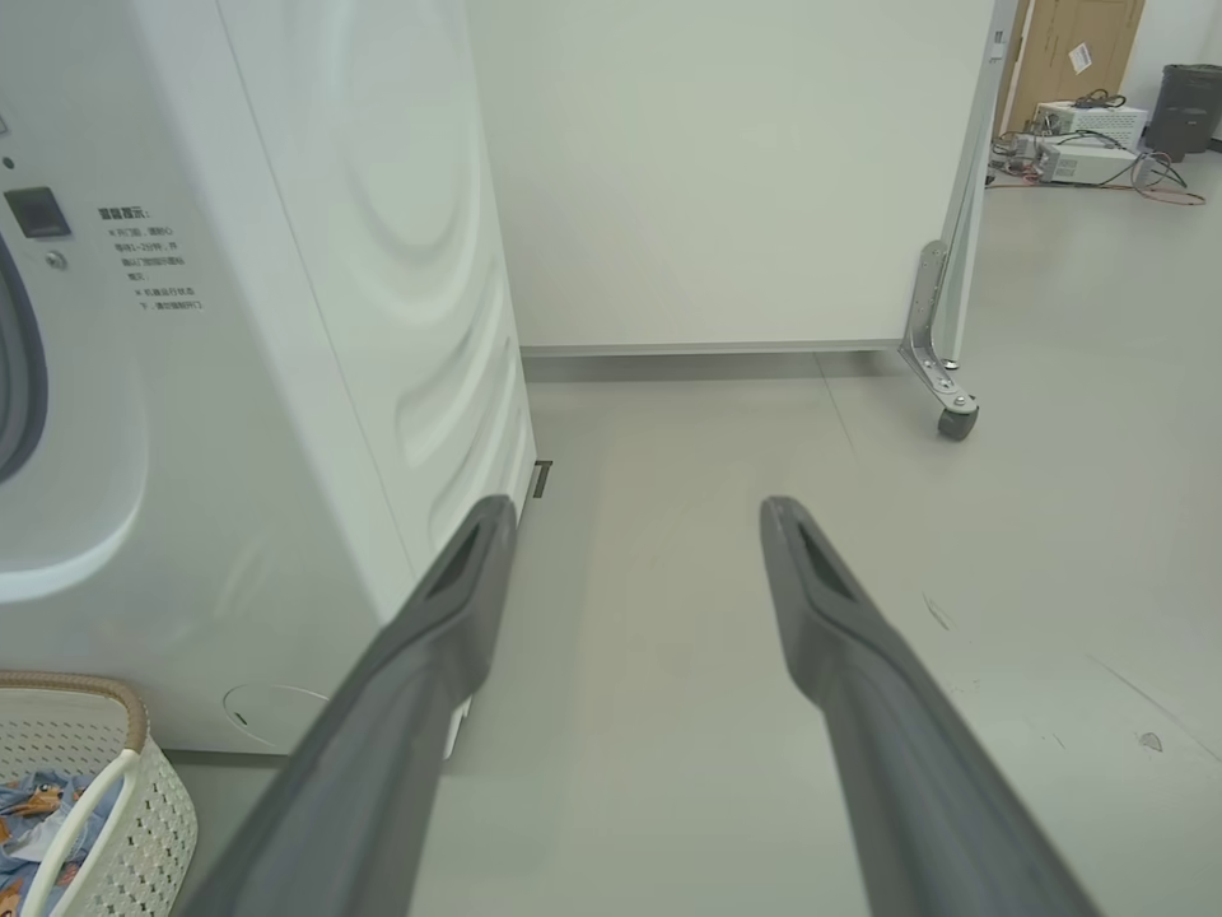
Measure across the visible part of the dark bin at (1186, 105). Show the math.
Actual span ≈ 21.9 cm
Opposite edges: (1160, 92), (1218, 121)
Span in the image = √((1218 - 1160)² + (121 - 92)²) = 65 px
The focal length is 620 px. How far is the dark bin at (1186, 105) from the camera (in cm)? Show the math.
Depth = focal length · actual span / span in the image = 620 · 21.9 / 65 = 208.9 cm
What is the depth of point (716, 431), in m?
0.911
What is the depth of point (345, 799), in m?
0.061
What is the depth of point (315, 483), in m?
0.329
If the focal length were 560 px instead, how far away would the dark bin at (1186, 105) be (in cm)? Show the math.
Depth = focal length · actual span / span in the image = 560 · 21.9 / 65 = 188.7 cm
